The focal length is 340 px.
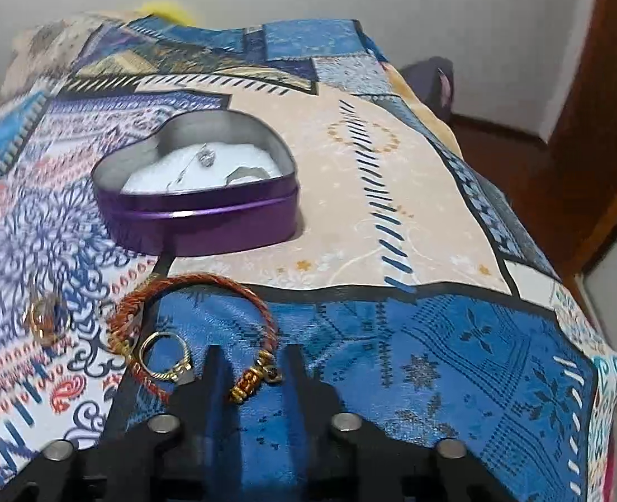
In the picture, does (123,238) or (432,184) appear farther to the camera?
(432,184)

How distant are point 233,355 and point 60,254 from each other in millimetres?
108

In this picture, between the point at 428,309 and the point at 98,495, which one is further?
the point at 428,309

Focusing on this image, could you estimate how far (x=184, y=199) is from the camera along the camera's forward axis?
0.132 metres

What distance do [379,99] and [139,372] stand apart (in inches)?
19.76

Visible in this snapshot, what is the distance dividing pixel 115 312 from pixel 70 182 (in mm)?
120

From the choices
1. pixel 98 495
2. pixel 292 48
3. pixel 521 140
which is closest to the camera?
pixel 98 495

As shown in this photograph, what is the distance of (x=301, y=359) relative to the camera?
4.06 inches

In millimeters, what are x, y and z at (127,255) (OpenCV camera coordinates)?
(-84, 1, 146)

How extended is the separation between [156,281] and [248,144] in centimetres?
9.8

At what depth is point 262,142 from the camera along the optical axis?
185 millimetres

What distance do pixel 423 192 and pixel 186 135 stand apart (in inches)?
5.76

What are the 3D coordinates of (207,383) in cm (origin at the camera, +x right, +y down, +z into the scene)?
(-2.8, 3.7, 8.9)

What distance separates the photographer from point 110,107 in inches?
9.33

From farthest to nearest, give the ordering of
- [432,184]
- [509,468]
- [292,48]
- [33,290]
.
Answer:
[292,48] → [432,184] → [33,290] → [509,468]

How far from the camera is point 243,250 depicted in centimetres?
15.6

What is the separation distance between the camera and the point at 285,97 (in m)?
0.280

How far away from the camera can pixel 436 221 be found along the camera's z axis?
17.9 centimetres

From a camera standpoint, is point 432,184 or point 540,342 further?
point 432,184

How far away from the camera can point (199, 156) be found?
17.9cm

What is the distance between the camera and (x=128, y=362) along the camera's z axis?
110 millimetres

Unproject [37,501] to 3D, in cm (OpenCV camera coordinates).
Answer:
(-4.9, 4.7, 3.7)

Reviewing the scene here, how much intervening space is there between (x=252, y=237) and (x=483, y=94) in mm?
1840
